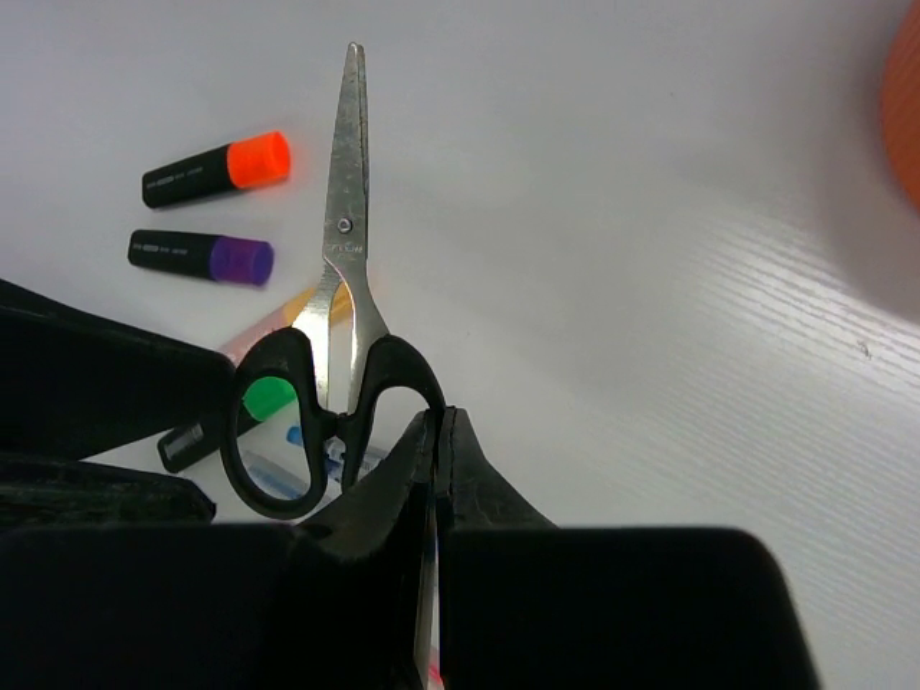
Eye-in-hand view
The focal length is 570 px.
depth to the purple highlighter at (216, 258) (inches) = 13
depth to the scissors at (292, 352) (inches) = 6
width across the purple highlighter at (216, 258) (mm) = 24
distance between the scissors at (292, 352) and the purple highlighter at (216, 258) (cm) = 21
